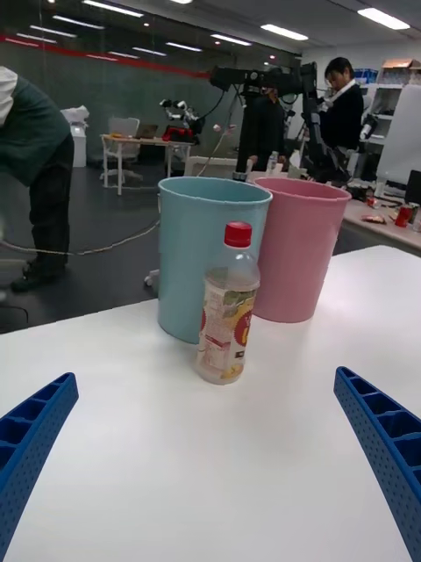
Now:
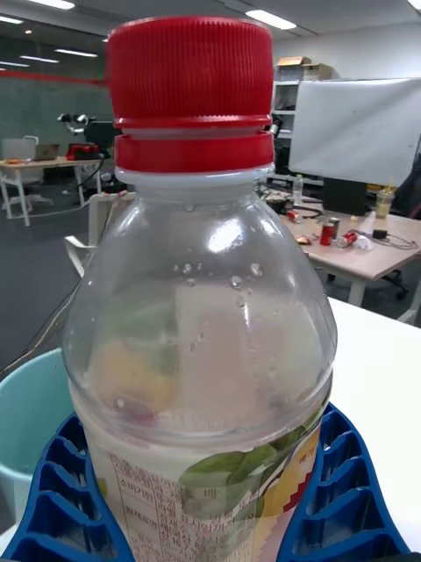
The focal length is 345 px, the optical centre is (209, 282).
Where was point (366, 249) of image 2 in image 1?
out of view
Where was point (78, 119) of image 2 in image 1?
[178, 105]
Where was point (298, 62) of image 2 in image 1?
[406, 65]
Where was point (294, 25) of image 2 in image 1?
[407, 26]
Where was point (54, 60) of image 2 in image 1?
[162, 53]
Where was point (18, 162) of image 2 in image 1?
[122, 136]
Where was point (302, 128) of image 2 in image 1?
[397, 134]
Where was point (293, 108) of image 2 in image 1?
[391, 113]
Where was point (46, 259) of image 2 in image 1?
[133, 223]
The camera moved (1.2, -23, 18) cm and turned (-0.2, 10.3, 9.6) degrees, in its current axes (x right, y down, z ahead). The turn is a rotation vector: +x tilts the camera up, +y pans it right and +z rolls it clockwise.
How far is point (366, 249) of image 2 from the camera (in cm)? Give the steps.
Same point in image 1: out of view, so can't triangulate
Depth by eye ≈ 162.5 cm
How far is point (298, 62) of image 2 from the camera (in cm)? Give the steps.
Same point in image 1: (406, 65)
Lens distortion: small
With the camera's turn undone = (406, 65) rotated by (0.2, -10.3, -9.6) degrees = (296, 56)
Shift in y = 56 - 62 = -6 px, too small to triangulate
Depth by eye ≈ 636.8 cm
